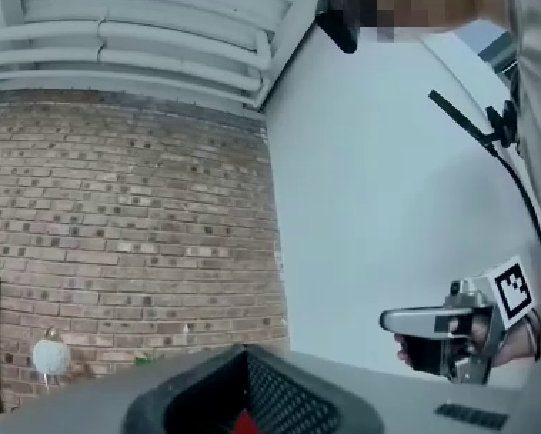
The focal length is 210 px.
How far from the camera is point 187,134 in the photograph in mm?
1269

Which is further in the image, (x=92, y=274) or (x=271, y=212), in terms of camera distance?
(x=271, y=212)

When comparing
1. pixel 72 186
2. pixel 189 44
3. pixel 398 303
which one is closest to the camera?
pixel 398 303

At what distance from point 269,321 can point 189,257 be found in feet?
1.738

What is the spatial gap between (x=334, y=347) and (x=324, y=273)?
33.6 cm

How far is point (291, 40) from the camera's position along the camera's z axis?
1233 millimetres

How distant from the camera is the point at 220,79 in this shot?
47.54 inches

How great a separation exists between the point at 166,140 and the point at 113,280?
85.1 cm

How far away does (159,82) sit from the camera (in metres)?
1.156

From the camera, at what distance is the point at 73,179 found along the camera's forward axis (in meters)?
0.827

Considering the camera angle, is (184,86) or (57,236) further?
(184,86)

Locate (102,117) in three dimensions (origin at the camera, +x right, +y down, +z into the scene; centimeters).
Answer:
(-99.6, -63.4, 103.0)

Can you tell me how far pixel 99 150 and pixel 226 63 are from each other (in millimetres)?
975

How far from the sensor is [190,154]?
1215 millimetres

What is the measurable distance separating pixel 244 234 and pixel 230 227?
0.089 metres

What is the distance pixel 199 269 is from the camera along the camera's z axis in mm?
977

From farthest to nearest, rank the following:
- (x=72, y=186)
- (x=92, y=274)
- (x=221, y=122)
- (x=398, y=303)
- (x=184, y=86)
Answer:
(x=221, y=122) → (x=184, y=86) → (x=72, y=186) → (x=92, y=274) → (x=398, y=303)

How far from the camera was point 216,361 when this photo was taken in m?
0.087

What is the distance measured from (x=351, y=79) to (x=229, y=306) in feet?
4.245

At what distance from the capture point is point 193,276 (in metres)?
0.949

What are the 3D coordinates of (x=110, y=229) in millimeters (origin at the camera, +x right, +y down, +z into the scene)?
(-738, 44, 839)

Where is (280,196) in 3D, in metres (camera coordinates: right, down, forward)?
(0.063, -0.130, 1.357)

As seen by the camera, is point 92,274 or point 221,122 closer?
point 92,274
